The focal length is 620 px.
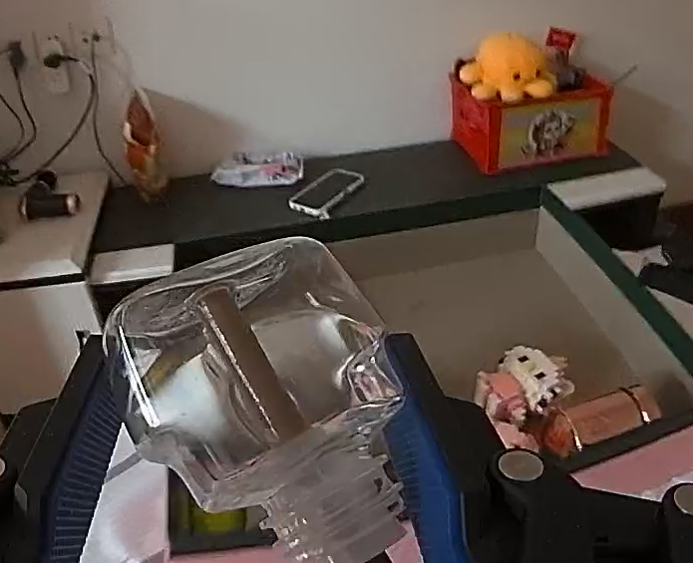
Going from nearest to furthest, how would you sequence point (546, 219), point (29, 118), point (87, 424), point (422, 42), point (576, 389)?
point (87, 424) → point (576, 389) → point (546, 219) → point (29, 118) → point (422, 42)

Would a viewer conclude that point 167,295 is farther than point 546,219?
No

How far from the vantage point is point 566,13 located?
1297 mm

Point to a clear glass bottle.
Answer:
(249, 393)

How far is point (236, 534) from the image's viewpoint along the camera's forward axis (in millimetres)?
230

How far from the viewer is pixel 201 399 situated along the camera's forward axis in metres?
0.11

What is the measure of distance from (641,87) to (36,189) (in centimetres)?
150.2

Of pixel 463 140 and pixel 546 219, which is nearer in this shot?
pixel 546 219

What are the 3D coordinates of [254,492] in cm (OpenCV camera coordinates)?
(-1.5, 3.8, 10.4)

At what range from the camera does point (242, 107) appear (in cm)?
125.7

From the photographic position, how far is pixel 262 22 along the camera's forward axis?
116.3 centimetres

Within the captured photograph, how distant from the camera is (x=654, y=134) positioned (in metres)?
1.54

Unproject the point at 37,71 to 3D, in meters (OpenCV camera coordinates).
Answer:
(-0.632, -0.426, 1.096)

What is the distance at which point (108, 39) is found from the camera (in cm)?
110.8

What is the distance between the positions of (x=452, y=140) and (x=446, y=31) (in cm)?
25.3

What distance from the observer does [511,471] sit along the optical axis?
0.275 feet

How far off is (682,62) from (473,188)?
83.0cm

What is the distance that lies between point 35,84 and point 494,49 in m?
0.95
